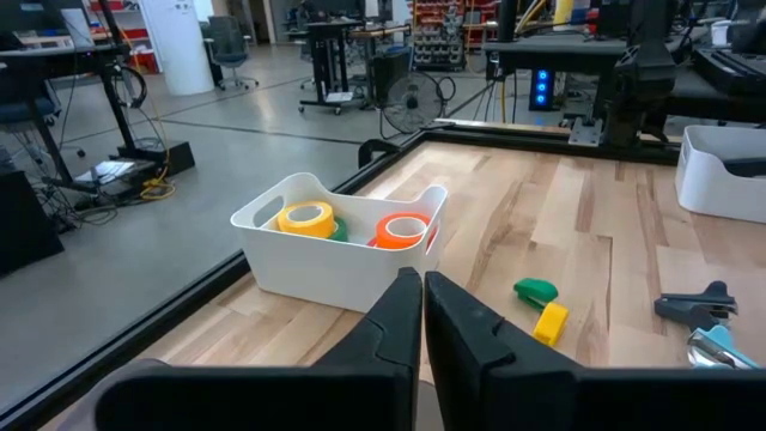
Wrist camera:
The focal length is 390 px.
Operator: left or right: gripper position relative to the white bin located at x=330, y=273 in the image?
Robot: right
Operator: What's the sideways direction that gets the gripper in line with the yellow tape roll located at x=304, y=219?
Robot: left
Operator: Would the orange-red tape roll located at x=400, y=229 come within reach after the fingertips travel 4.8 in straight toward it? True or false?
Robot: False
